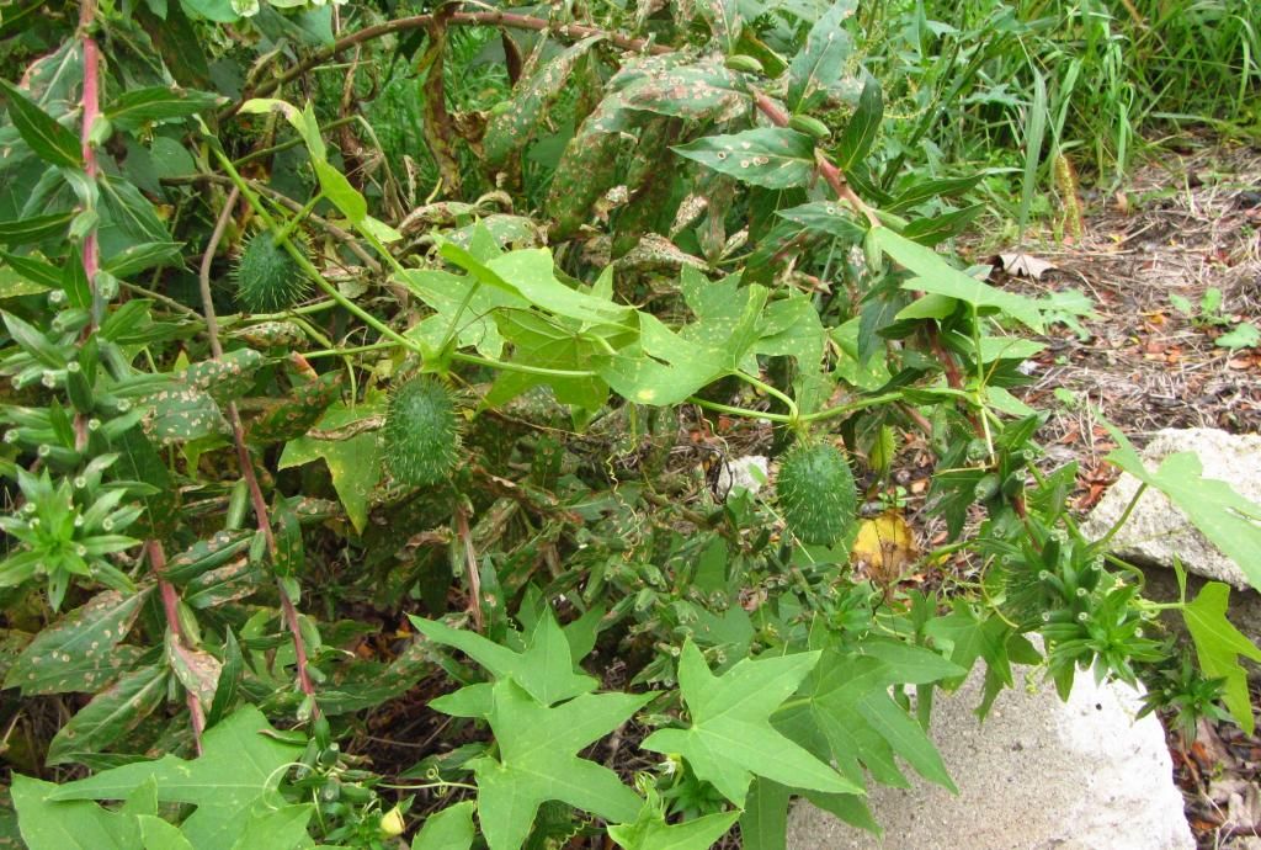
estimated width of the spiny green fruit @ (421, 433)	3.4 cm
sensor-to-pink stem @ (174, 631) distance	66.6 cm
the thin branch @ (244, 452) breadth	0.5 cm
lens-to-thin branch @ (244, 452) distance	74.7 cm
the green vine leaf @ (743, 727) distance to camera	65.3 cm
